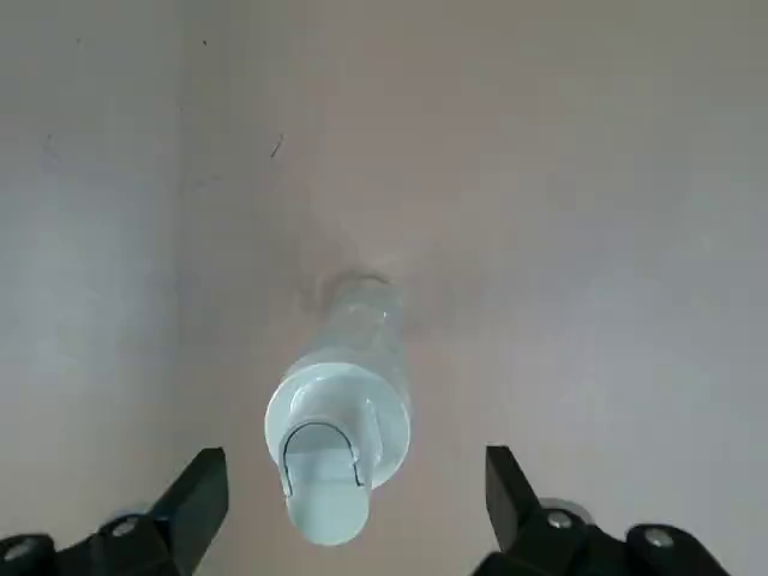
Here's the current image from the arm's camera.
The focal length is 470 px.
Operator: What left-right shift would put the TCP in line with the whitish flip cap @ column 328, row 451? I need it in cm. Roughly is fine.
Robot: Close to 1 centimetre to the left.
